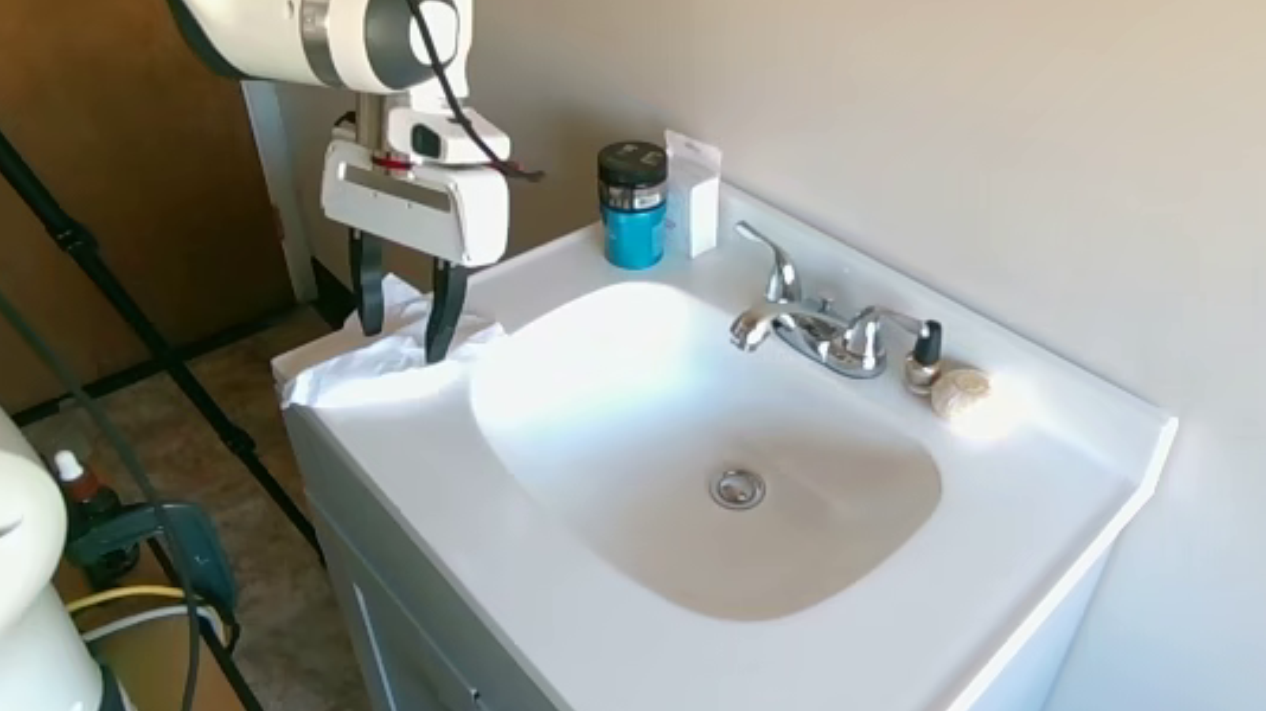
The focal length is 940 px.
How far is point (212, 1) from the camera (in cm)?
62.8
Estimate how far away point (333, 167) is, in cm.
81.4
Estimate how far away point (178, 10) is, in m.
0.630
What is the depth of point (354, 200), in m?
0.804
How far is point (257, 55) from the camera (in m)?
0.645
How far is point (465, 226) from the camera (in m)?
0.720
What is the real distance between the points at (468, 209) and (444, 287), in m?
0.083
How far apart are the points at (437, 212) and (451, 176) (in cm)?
4.2
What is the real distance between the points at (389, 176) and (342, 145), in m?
0.064
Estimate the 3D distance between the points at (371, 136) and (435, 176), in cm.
6.4
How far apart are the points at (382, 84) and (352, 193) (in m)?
0.185
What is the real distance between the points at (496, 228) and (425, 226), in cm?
6.1
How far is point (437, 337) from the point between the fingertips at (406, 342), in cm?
5.5
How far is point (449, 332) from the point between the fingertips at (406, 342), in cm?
5.5
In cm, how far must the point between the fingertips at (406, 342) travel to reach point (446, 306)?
7.3
